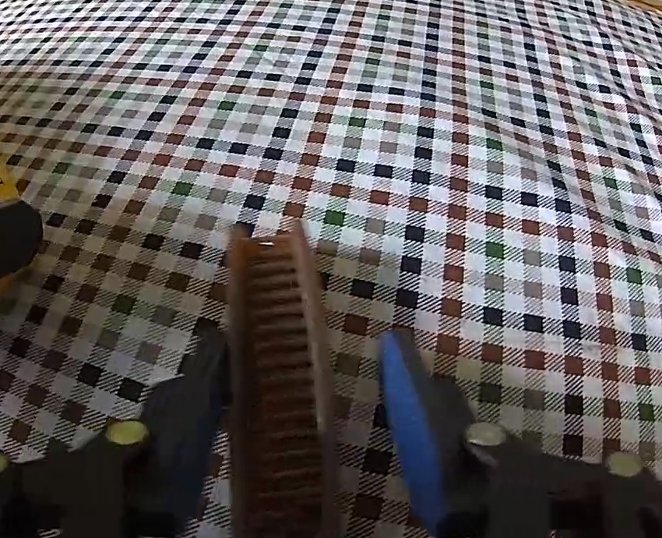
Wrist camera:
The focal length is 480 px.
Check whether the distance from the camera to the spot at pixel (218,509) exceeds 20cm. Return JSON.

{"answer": false}

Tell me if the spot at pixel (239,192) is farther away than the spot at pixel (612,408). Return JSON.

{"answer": true}

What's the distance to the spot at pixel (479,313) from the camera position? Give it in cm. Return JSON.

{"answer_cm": 14.1}

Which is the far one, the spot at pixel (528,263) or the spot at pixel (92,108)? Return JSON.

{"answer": "spot at pixel (92,108)"}

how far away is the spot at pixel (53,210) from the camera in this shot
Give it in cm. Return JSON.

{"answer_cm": 15.6}

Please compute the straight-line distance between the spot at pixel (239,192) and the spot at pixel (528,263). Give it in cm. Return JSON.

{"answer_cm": 10.2}

